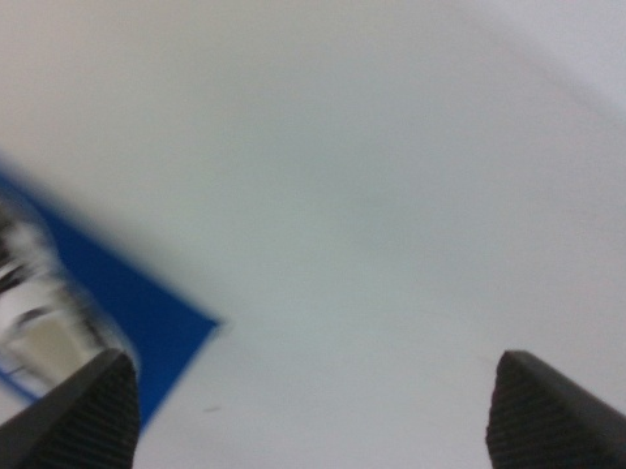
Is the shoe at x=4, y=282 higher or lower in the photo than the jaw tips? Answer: higher
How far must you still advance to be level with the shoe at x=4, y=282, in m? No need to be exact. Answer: 0.17 m
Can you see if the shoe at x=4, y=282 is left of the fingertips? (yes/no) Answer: yes
